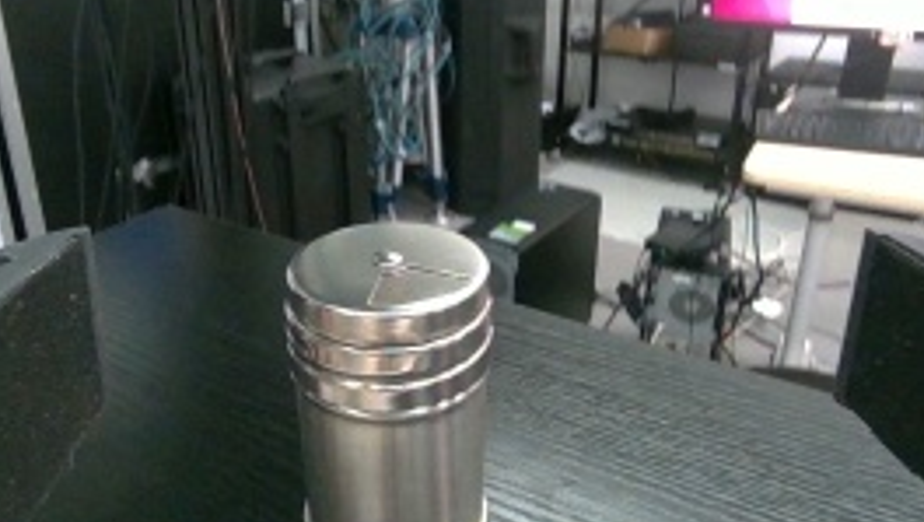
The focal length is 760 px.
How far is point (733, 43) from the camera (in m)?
2.741
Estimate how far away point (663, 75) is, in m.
3.119
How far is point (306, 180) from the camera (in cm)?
207.9
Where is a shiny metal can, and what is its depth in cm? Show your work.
Position in the image: (386, 282)
Edge pixels: (302, 422), (484, 422)
Apparent span = 484 - 302 = 182 px
True span: about 3.7 cm
Depth = focal length * true span / apparent span = 760 * 3.7 / 182 = 15.5 cm
